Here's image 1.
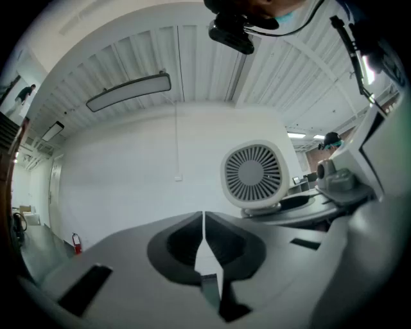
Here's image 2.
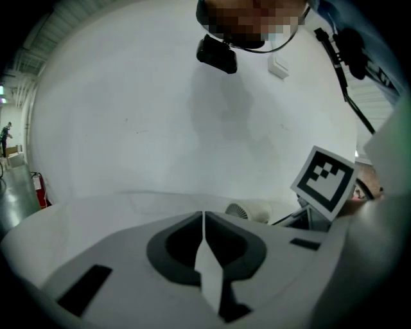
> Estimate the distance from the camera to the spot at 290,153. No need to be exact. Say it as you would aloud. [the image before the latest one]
One hundred forty centimetres
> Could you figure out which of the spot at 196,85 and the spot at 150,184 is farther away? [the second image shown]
The spot at 150,184
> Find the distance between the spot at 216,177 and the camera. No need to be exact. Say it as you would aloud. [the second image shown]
Thirty-three centimetres
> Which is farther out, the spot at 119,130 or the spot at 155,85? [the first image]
The spot at 119,130
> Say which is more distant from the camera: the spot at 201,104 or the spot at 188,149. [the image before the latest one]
The spot at 201,104
